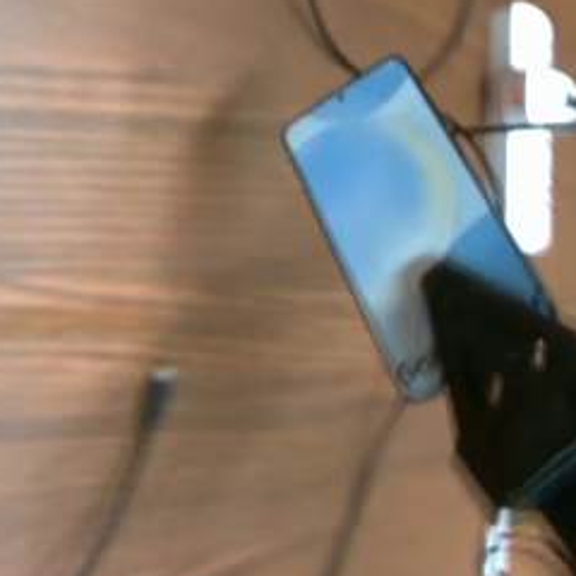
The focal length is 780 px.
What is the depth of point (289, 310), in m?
0.52
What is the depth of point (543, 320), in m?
0.30
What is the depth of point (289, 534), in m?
0.52
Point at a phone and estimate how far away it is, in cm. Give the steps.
Location: (409, 214)
Edge pixels: (343, 268), (478, 185)
Apparent size = √((478 − 343)² + (268 − 185)²) = 158 px
True size ≈ 7.2 cm
Depth = focal length × true size ÷ apparent size = 780 × 7.2 ÷ 158 = 35.5 cm
